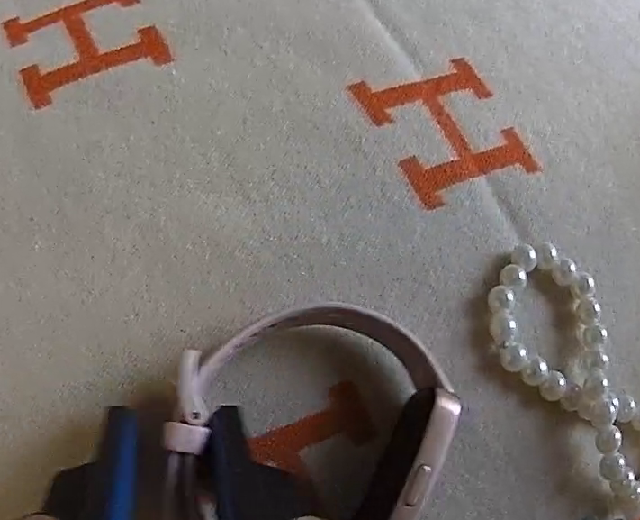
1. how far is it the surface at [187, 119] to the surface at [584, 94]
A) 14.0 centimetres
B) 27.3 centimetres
A
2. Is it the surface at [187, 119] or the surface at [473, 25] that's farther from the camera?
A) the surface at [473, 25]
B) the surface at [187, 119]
A
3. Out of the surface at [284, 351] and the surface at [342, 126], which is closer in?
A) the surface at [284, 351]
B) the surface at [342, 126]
A
